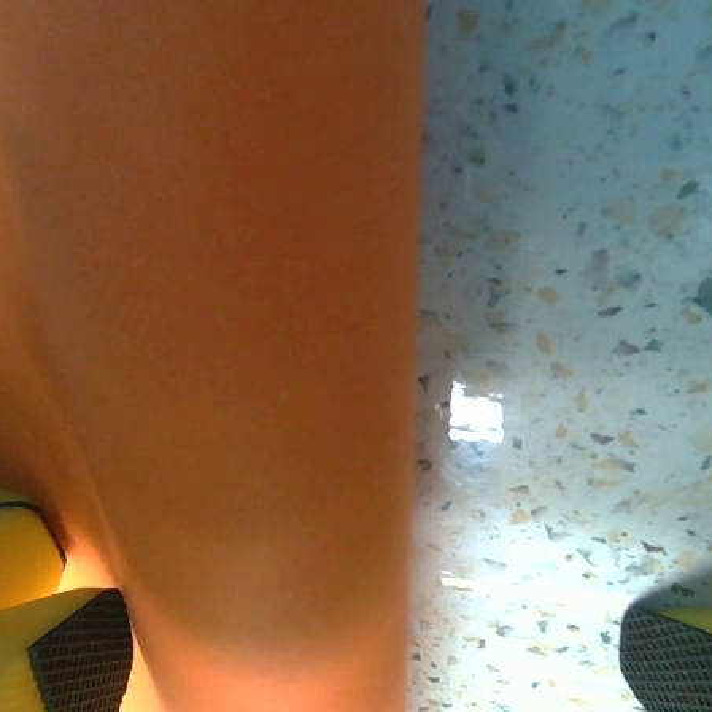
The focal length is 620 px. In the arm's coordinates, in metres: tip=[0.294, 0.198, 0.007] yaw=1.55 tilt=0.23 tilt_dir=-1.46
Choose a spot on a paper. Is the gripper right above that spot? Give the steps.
Paper: at (220, 318)
Going straight down, the gripper lands at: (389, 618)
Offset right in the picture ~ -0.019 m
Offset up in the picture ~ 0.049 m
Picture right, in the arm's axes = (cos(yaw), sin(yaw)) = (cos(1.55), sin(1.55)) = (0.021, 1.000)
Picture up, in the arm's axes = (-sin(yaw), cos(yaw)) = (-1.000, 0.021)
Move = offset right * picture right + offset up * picture up = -0.019 * (0.021, 1.000) + 0.049 * (-1.000, 0.021) = (-0.049, -0.018) m
Goal = tip + move = (0.294, 0.198) + (-0.049, -0.018) = (0.245, 0.180) m
Length of the move = sqrt((-0.049)**2 + (-0.018)**2) = 0.052 m
Lined up (within 0.02 m)? 0.052 >= 0.02, so no
